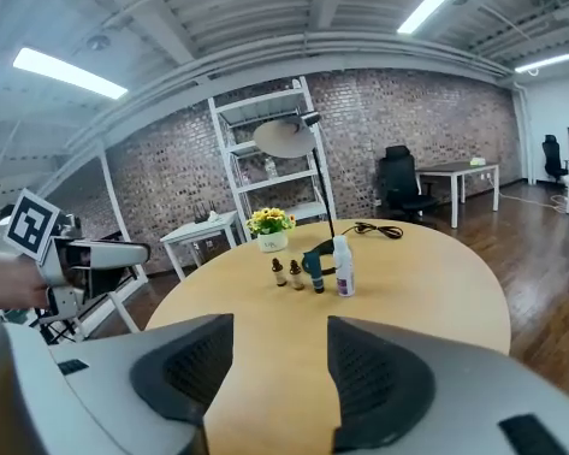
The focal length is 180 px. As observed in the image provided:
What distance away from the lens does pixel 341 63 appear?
78.28 inches

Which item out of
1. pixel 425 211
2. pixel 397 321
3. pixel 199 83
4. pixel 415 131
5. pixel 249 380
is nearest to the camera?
pixel 249 380

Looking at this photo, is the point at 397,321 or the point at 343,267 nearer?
the point at 397,321

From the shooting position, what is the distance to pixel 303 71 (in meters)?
2.022

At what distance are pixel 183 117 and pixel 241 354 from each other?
9.641 ft

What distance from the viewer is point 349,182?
2457mm

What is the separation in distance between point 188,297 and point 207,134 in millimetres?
2411

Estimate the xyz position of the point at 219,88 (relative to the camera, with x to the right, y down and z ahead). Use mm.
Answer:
(-887, -1902, 2036)

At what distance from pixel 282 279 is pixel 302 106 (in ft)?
8.036

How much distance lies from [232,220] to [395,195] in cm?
197.8

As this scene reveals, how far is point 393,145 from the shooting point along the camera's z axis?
7.620 ft

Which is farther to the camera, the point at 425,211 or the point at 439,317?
the point at 425,211

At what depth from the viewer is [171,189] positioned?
2.417 m

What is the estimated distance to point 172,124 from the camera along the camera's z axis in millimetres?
2176

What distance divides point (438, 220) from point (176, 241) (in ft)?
11.318

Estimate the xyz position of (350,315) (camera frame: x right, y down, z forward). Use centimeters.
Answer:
(13.4, 18.0, 33.4)

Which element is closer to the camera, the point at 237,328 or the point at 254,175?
the point at 237,328

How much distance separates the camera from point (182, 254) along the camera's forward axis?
266.5 cm

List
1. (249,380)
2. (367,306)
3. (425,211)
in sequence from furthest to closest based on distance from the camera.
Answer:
(425,211)
(367,306)
(249,380)

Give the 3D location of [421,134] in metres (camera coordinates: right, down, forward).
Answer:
(2.170, -1.474, 2.270)

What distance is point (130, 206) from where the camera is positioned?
2.450 meters

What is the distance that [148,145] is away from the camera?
2.229 m

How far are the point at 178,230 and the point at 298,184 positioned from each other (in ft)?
5.507
